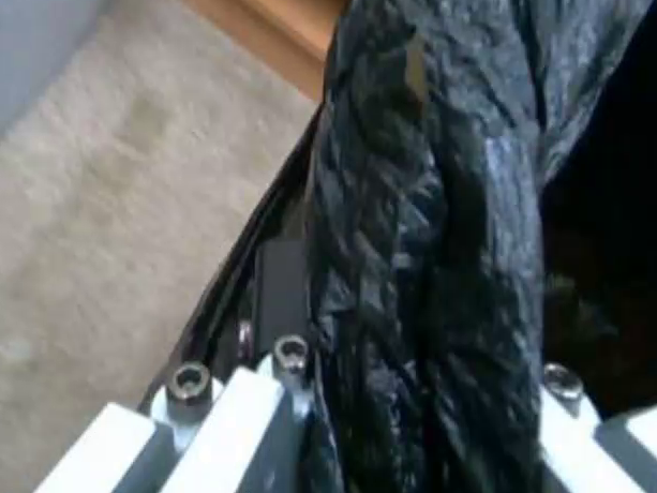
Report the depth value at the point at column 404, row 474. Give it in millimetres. The range from the camera to the point at column 404, row 474 is 80 mm.
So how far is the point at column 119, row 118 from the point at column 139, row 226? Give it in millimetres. The segment joining the point at column 119, row 118 and the point at column 139, row 226 has a length of 123 mm.
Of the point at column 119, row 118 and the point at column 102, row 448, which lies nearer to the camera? Comparing the point at column 119, row 118 and the point at column 102, row 448, the smaller distance from the camera belongs to the point at column 102, row 448.
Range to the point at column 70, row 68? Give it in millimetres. The point at column 70, row 68 lies at roughly 576 mm from the camera.
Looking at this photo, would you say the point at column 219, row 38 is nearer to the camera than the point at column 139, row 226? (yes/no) No
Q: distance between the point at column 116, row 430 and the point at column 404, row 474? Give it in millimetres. As the crow flies, the point at column 116, row 430 to the point at column 404, row 474 is 42 mm.
